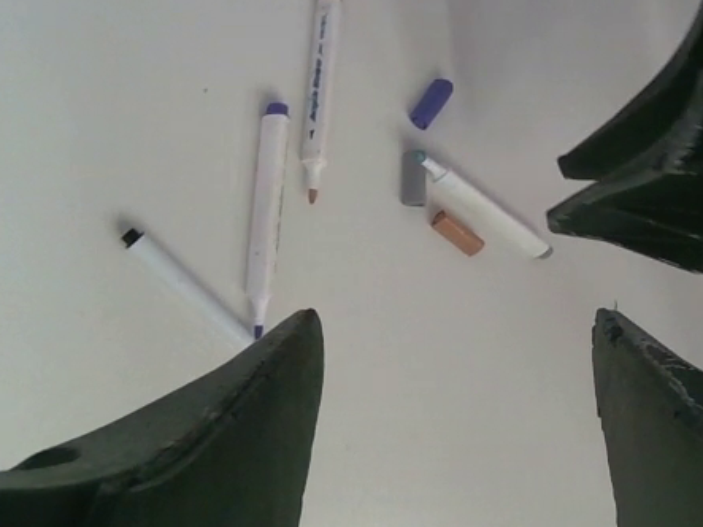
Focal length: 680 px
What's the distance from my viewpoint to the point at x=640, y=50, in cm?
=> Estimated at 46.4 cm.
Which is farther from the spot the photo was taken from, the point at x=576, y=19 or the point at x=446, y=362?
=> It would be the point at x=576, y=19.
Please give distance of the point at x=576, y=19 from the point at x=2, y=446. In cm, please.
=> Estimated: 39.5 cm.
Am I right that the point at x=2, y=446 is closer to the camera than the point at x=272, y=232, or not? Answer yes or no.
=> Yes.
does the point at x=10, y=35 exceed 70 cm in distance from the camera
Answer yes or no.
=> No.
